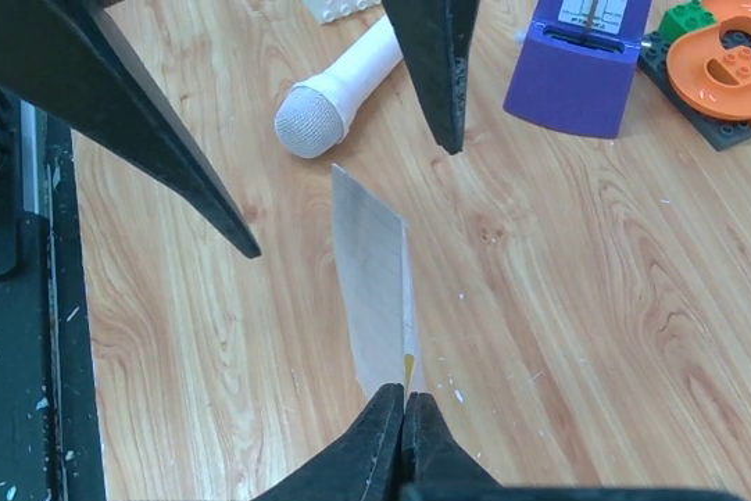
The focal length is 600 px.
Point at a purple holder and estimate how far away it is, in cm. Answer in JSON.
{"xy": [568, 93], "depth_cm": 43.9}
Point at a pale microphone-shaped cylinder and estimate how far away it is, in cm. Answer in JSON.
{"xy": [315, 117], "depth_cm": 41.3}
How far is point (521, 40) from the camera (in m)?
0.51
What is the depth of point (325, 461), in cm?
9.6
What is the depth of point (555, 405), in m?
0.37
